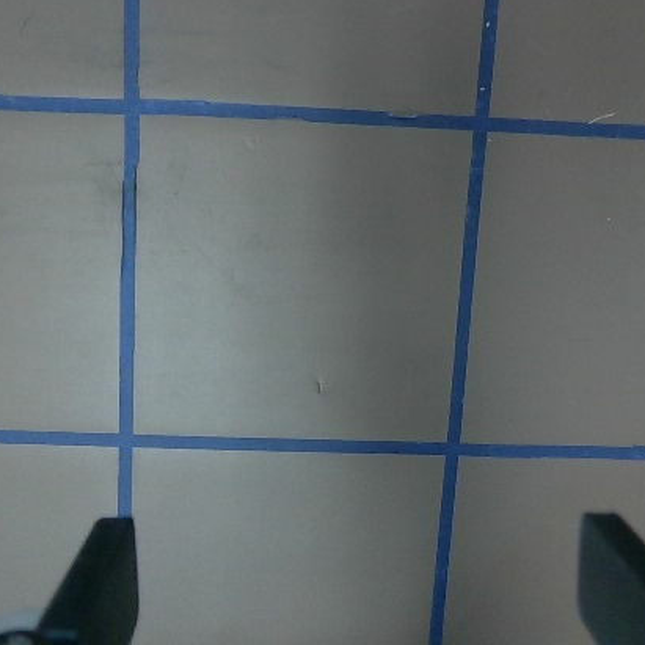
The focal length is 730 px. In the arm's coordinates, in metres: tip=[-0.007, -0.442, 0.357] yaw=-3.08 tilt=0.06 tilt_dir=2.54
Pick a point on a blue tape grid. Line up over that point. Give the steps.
Blue tape grid: at (132, 107)
Spot straight below the gripper: (291, 281)
Error right in the image: about -0.108 m
Error up in the image: about 0.121 m
Image right, in the arm's axes = (cos(yaw), sin(yaw)) = (cos(-3.08), sin(-3.08)) = (-0.998, -0.062)
Image up, in the arm's axes = (-sin(yaw), cos(yaw)) = (0.062, -0.998)
Move = error right * image right + error up * image up = -0.108 * (-0.998, -0.062) + 0.121 * (0.062, -0.998) = (0.115, -0.114) m
New position = tip + move = (-0.007, -0.442) + (0.115, -0.114) = (0.108, -0.556) m
Distance to move = sqrt(0.115^2 + (-0.114)^2) = 0.162 m
Lined up before the move (within 0.02 m)? 0.162 >= 0.02, so no
